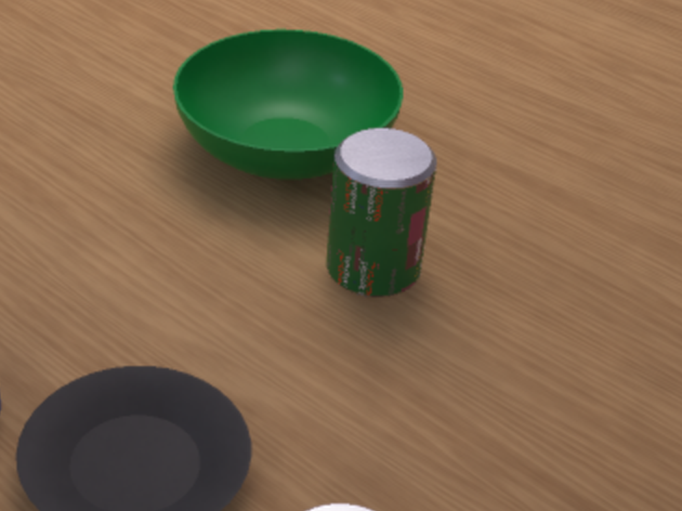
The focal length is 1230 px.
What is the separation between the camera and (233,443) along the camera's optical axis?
2.618ft

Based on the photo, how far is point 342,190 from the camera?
0.89 metres

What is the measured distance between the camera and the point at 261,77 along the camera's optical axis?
1.14 metres

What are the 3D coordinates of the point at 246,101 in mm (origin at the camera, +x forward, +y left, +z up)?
(1125, 87, 141)

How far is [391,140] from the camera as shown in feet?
3.00

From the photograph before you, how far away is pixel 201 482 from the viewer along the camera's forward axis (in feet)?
2.56

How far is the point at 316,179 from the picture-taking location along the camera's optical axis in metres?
1.06

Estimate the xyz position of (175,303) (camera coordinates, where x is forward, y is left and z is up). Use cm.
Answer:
(92.2, 12.5, -3.7)

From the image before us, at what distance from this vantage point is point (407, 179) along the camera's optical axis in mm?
878

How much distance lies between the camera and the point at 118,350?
2.882 feet

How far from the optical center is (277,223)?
1007 mm
